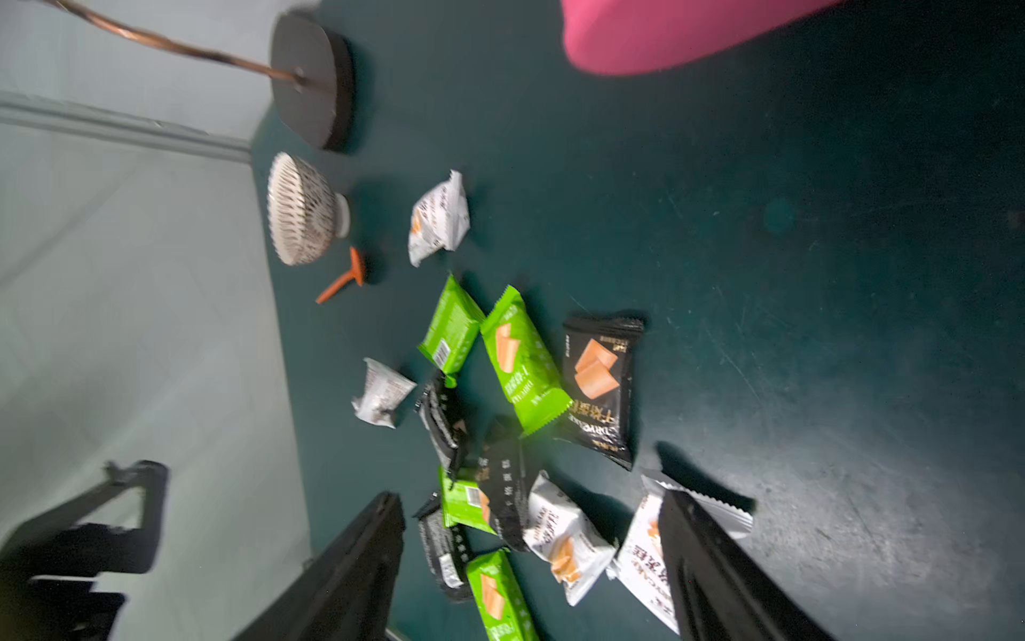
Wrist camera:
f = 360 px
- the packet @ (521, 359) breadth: 4.0 cm
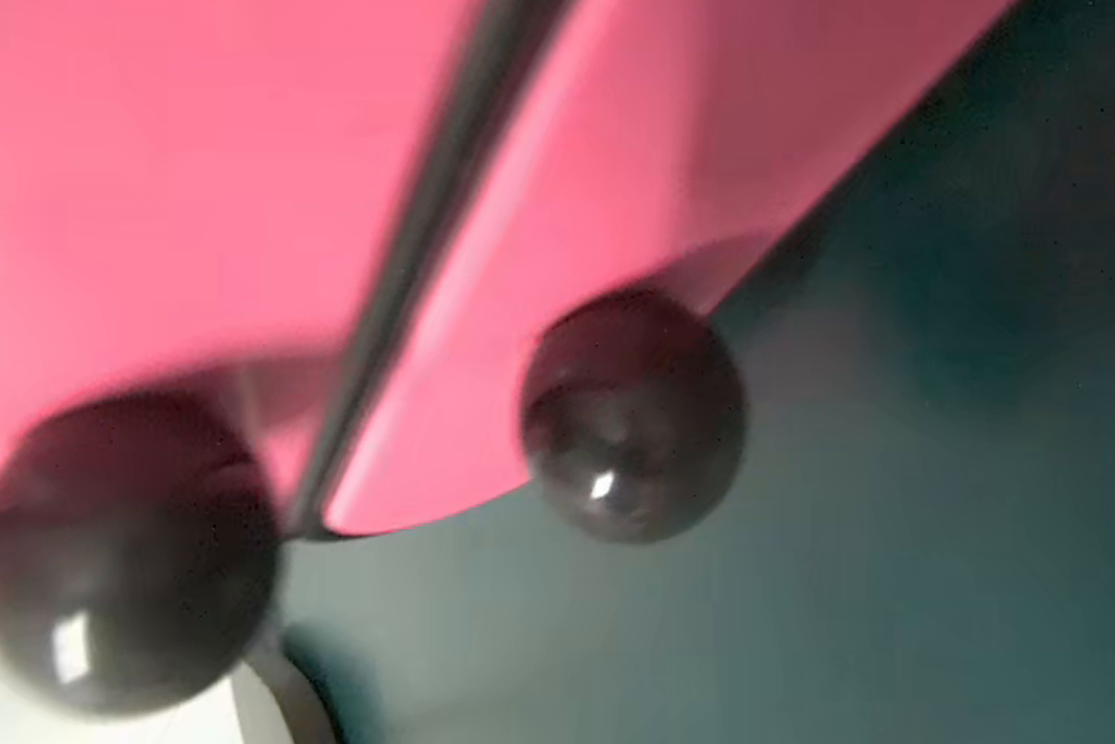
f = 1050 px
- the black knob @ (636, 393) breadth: 2.7 cm
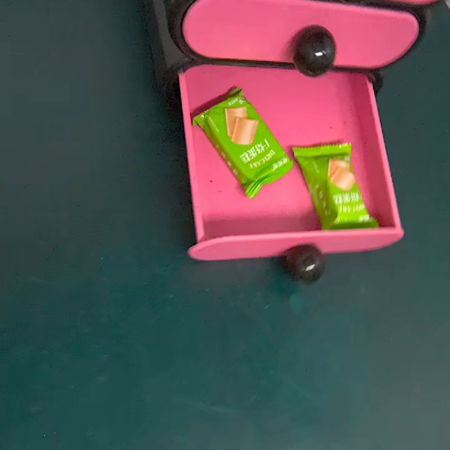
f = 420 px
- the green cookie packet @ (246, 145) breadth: 4.4 cm
